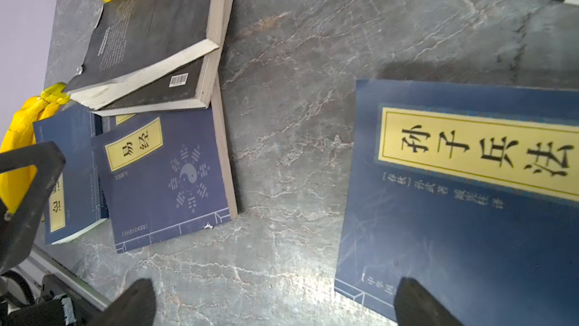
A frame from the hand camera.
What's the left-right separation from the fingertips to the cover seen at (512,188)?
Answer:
4.5 inches right.
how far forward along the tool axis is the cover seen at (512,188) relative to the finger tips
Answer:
Roughly 1.8 inches.
